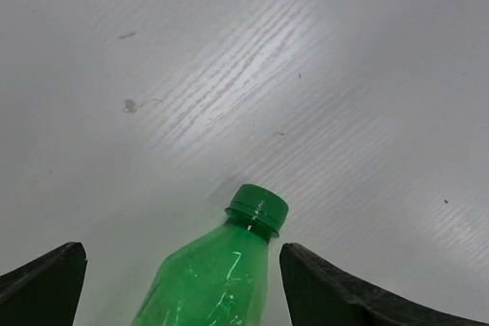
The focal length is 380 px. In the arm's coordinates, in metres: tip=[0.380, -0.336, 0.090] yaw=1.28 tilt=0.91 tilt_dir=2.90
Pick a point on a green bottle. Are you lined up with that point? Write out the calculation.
Green bottle: at (196, 324)
Going straight down, the gripper lands at: (191, 241)
Offset right in the picture ≈ 0.004 m
Offset up in the picture ≈ -0.036 m
Picture right, in the arm's axes = (cos(yaw), sin(yaw)) = (cos(1.28), sin(1.28)) = (0.287, 0.958)
Picture up, in the arm's axes = (-sin(yaw), cos(yaw)) = (-0.958, 0.287)
Move = offset right × picture right + offset up × picture up = 0.004 × (0.287, 0.958) + (-0.036) × (-0.958, 0.287) = (0.036, -0.006) m
New position = tip + move = (0.380, -0.336) + (0.036, -0.006) = (0.416, -0.342) m
Distance to move = √(0.036² + (-0.006)²) = 0.036 m
Lined up (within 0.02 m)? 0.036 ≥ 0.02, so no
